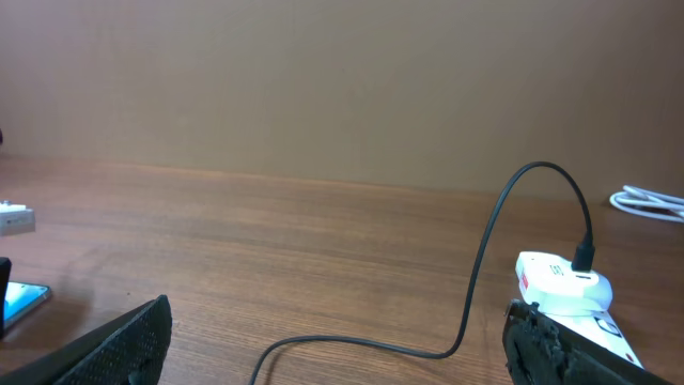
- How far should the hand move laterally to line up with the phone located at 27,294?
a. 33 centimetres right
b. 33 centimetres left
- b
- How far ahead of the fingertips, along the gripper's axis, is the phone located at 27,294?
a. 45 centimetres
b. 10 centimetres
c. 21 centimetres
d. 4 centimetres
- c
- Need the left-right offset of the white adapter located at 571,293 wrt the fingertips.
a. 20 centimetres left
b. 20 centimetres right
- b
- Along the gripper's pointing direction, how far is the fingertip plane from the white adapter located at 571,293?
a. 17 centimetres
b. 9 centimetres
- a
